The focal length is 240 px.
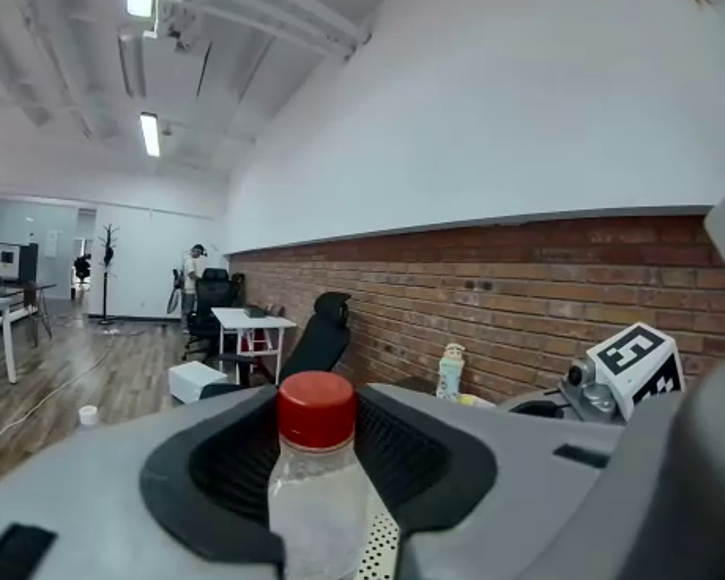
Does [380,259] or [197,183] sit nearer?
[380,259]

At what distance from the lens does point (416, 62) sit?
92.8 centimetres

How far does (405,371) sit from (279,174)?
2063 millimetres

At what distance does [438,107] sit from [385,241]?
0.711 meters

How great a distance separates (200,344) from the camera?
290.4 cm

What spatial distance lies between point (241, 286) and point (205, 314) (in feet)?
2.871

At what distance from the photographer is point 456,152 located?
2.797 feet

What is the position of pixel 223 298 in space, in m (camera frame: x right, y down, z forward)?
(-1.895, 0.146, 2.905)

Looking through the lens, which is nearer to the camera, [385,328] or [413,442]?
[413,442]

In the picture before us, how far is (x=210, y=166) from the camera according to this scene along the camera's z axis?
12.070 ft

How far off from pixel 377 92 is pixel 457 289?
3.842 feet

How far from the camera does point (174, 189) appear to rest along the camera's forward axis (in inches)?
133.03

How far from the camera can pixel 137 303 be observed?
3.140 meters

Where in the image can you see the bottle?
(314, 516)

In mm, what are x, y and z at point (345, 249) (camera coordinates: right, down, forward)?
(-104, -264, 1547)

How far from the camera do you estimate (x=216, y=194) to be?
3.982 meters

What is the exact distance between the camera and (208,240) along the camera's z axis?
3985mm

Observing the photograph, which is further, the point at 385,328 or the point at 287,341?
the point at 287,341
